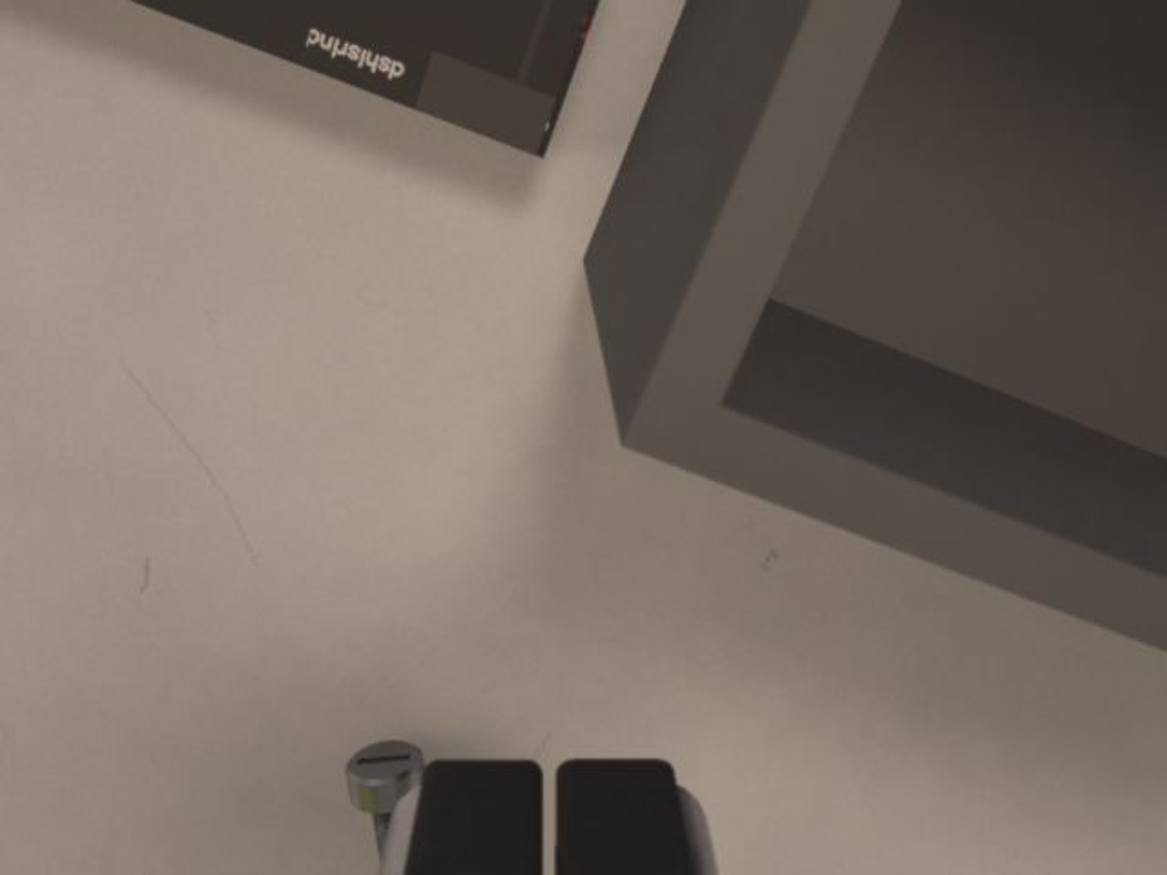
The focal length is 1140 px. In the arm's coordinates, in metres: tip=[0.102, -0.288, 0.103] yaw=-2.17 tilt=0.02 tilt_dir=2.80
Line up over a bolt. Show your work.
Bolt: pixel (383, 781)
Spot straight below the gripper: (548, 540)
Error right in the picture ≈ -0.023 m
Error up in the picture ≈ -0.033 m
Picture right, in the arm's axes = (cos(yaw), sin(yaw)) = (cos(-2.17), sin(-2.17)) = (-0.564, -0.826)
Picture up, in the arm's axes = (-sin(yaw), cos(yaw)) = (0.826, -0.564)
Move = error right × picture right + error up × picture up = -0.023 × (-0.564, -0.826) + (-0.033) × (0.826, -0.564) = (-0.014, 0.038) m
New position = tip + move = (0.102, -0.288) + (-0.014, 0.038) = (0.088, -0.250) m
Distance to move = √((-0.014)² + 0.038²) = 0.040 m
Lined up already (within 0.02 m)? 0.040 ≥ 0.02, so no
